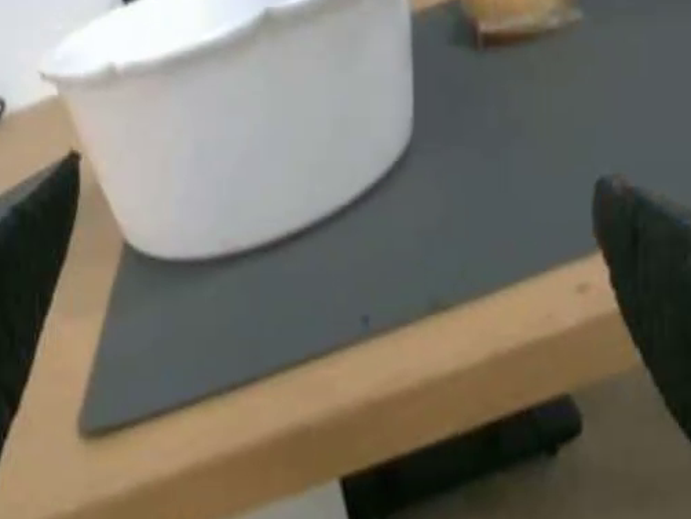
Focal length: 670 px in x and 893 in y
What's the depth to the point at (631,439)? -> Around 131.0 cm.
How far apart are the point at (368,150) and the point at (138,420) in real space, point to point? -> Around 15.9 cm.
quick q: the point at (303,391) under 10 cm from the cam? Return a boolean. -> False
